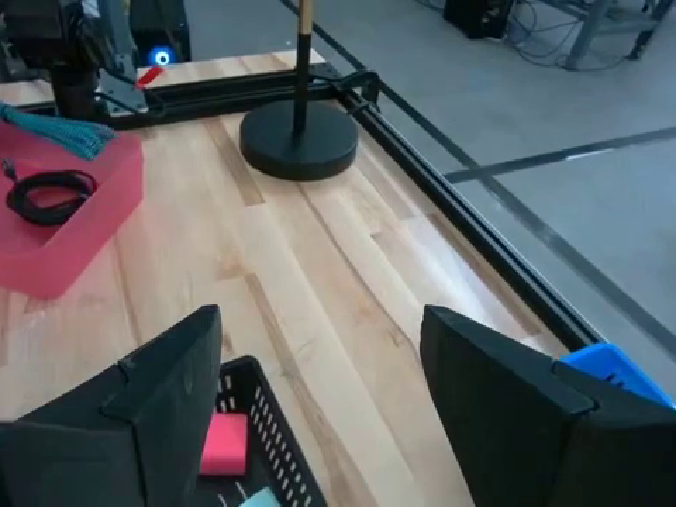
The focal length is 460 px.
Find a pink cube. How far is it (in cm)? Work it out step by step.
Location: (221, 444)
Edges: (223, 413), (223, 475)
Size in pixels = 475 − 413 = 62 px
Actual size ≈ 3.9 cm
Depth = focal length × actual size / size in pixels = 460 × 3.9 / 62 = 28.9 cm
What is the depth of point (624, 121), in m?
2.545
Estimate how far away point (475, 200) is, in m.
1.977
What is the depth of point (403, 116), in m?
2.500
